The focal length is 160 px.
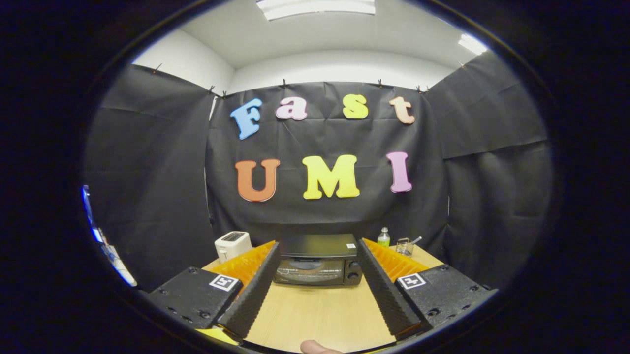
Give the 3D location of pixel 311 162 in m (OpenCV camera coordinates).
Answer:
(-0.046, -0.156, 1.005)

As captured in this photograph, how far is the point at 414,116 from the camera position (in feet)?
3.411

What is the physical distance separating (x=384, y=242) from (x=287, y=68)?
1.809 meters

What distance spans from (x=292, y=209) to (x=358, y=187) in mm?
425

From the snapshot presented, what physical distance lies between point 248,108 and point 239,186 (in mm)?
717

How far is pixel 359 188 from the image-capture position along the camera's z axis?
962mm

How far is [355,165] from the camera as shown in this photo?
39.41 inches

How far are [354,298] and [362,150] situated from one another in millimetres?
951

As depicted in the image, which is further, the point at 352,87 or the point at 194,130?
the point at 352,87

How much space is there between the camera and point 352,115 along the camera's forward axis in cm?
105.8

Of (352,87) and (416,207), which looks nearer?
(416,207)

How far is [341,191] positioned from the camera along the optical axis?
3.145 feet

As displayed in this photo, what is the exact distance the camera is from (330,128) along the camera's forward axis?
104.3 cm

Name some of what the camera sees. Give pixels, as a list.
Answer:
- bench (320, 315)

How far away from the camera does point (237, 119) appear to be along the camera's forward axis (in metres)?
1.046

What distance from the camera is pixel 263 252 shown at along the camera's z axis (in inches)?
4.72

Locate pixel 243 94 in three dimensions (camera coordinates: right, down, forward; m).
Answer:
(-0.665, -0.908, 1.098)
